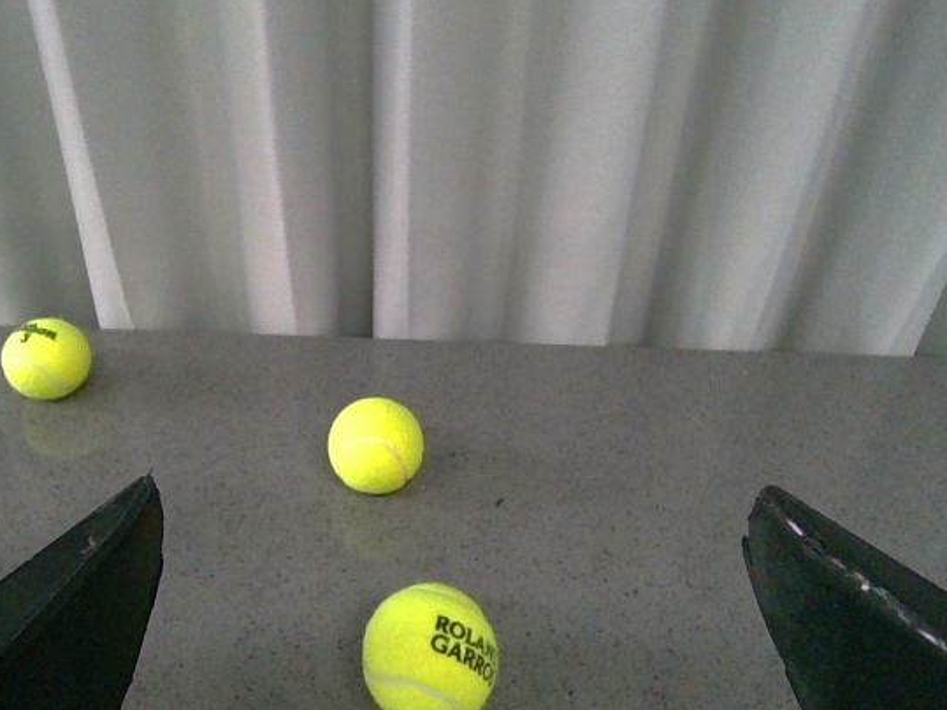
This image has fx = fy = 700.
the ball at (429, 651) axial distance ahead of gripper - 0.134 metres
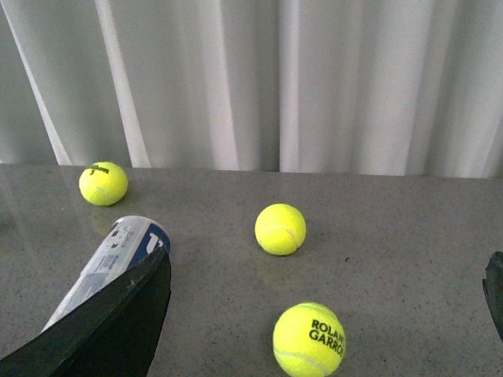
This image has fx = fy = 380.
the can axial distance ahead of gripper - 0.258 metres
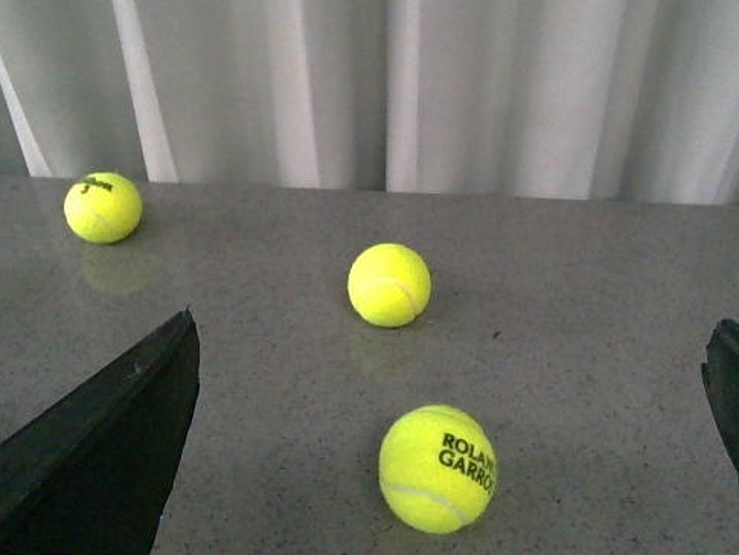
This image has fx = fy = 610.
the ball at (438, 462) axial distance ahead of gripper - 0.134 metres
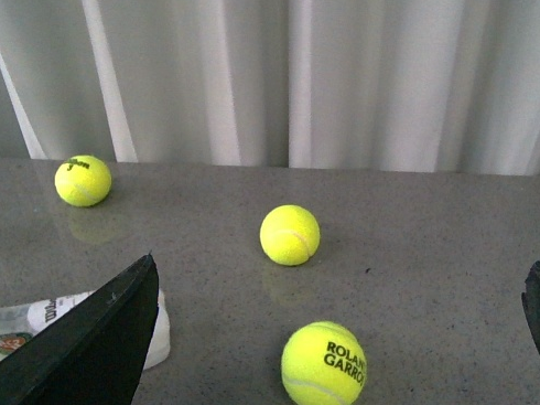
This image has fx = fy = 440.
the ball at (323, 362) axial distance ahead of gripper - 0.136 metres
